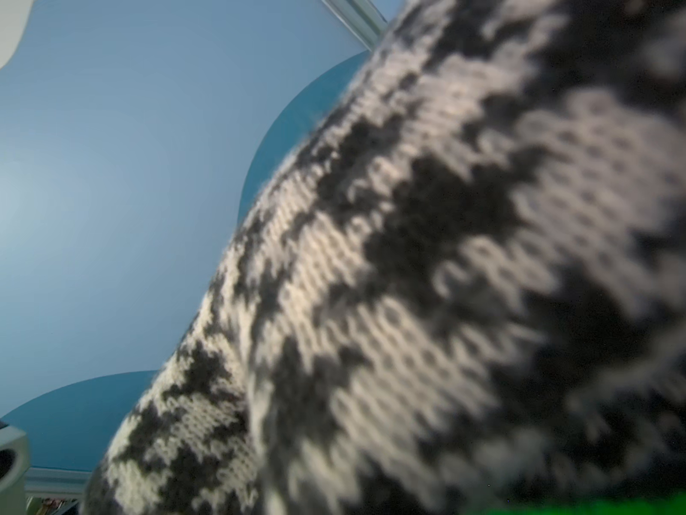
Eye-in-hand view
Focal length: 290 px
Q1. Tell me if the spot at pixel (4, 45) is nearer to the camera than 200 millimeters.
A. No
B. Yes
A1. A. No

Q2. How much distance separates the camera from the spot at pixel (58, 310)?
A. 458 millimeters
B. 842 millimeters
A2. A. 458 millimeters

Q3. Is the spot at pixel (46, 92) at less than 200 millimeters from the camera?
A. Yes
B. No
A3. B. No

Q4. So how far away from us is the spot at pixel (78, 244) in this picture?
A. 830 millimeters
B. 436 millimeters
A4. B. 436 millimeters

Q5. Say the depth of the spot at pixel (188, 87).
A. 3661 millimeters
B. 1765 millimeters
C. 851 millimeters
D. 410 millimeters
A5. D. 410 millimeters

